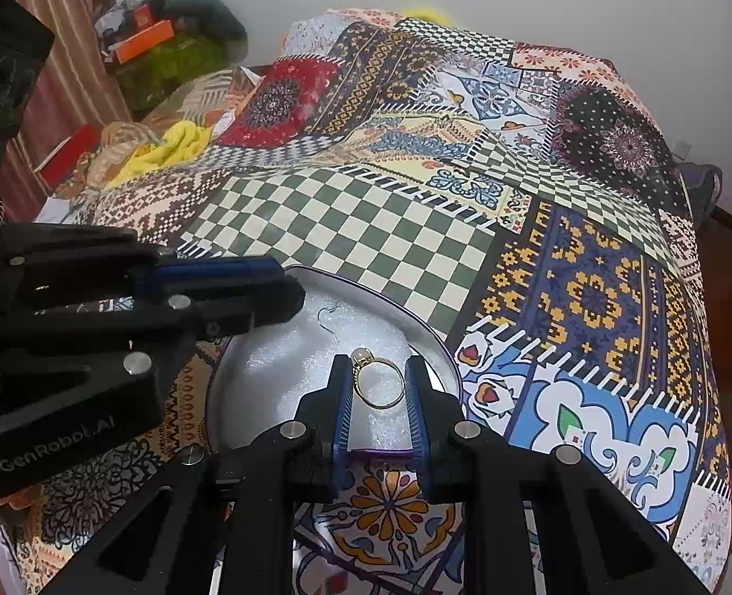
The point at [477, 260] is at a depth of 187mm.
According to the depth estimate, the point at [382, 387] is 126mm from the camera.
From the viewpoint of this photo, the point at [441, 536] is 111mm away.
